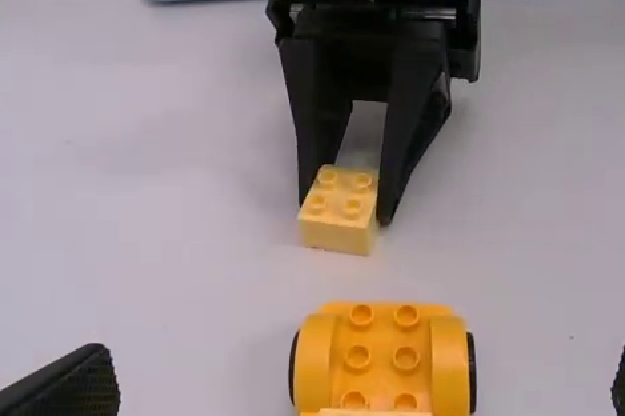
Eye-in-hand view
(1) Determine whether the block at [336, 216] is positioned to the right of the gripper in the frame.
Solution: No
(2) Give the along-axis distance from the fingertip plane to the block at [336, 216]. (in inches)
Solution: 5 in
